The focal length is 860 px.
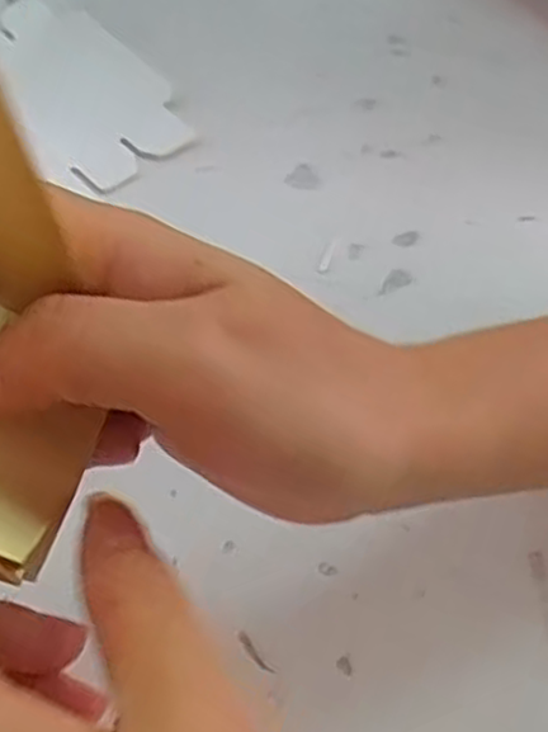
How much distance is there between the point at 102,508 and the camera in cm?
17.2

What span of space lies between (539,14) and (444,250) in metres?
0.166

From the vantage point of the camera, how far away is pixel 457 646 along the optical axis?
259 mm

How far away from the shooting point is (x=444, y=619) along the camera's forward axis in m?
0.263

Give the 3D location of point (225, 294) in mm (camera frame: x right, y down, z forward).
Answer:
(-9, -13, 159)

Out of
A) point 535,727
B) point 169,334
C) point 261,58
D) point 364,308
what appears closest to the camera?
point 169,334

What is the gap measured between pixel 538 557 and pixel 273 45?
289 mm

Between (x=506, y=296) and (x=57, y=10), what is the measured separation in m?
0.293

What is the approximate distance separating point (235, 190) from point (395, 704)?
0.217 metres

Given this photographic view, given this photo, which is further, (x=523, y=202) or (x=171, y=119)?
(x=171, y=119)

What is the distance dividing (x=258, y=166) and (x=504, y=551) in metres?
0.201

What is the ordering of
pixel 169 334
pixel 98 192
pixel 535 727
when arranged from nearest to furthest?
pixel 169 334 < pixel 535 727 < pixel 98 192

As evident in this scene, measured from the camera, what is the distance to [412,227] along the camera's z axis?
356mm

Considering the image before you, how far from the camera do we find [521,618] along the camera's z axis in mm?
262

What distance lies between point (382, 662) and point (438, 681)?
0.66 inches

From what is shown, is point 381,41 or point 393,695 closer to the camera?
point 393,695

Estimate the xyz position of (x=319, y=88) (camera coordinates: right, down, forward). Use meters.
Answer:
(0.022, -0.135, 0.412)

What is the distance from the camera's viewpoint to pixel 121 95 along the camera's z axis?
16.16 inches

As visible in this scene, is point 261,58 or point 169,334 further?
point 261,58

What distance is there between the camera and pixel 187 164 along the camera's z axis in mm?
385

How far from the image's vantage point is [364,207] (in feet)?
1.195

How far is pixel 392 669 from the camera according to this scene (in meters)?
0.256

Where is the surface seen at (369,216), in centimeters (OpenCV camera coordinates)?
(4.1, -6.4, 36.0)
